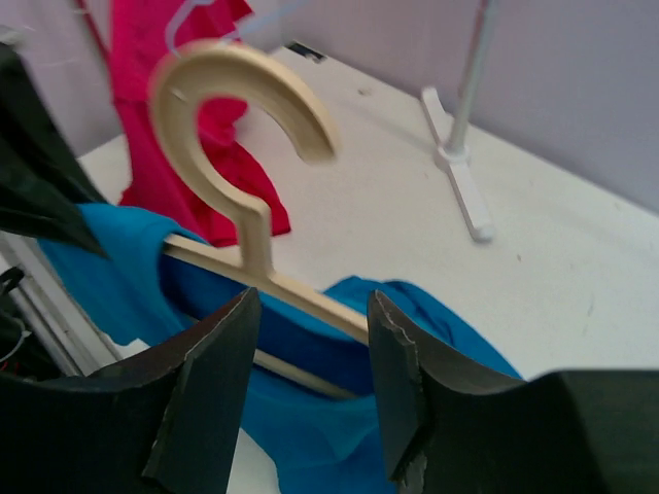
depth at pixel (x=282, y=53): 0.937 meters
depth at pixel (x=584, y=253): 0.586 meters
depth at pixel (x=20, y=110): 0.210 meters
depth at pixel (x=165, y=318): 0.256 meters
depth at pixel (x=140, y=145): 0.414 meters
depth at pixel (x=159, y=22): 0.442 meters
